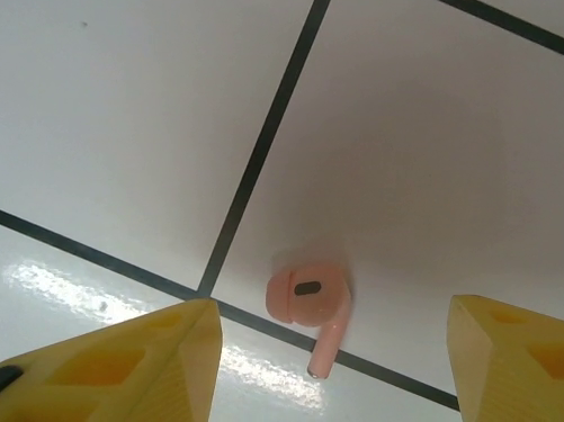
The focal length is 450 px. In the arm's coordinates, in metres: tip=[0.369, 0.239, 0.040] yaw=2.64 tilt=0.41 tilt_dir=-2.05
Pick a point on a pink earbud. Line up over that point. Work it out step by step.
Pink earbud: pixel (305, 301)
Spot straight below the gripper: (333, 294)
Error right in the picture ≈ -0.007 m
Error up in the picture ≈ -0.002 m
Picture right, in the arm's axes = (cos(yaw), sin(yaw)) = (cos(2.64), sin(2.64)) = (-0.877, 0.481)
Picture up, in the arm's axes = (-sin(yaw), cos(yaw)) = (-0.481, -0.877)
Move = error right × picture right + error up × picture up = -0.007 × (-0.877, 0.481) + (-0.002) × (-0.481, -0.877) = (0.007, -0.002) m
Goal = tip + move = (0.369, 0.239) + (0.007, -0.002) = (0.376, 0.237) m
Length of the move = √(0.007² + (-0.002)²) = 0.007 m
Lined up before moving (within 0.02 m)? 0.007 < 0.02, so yes
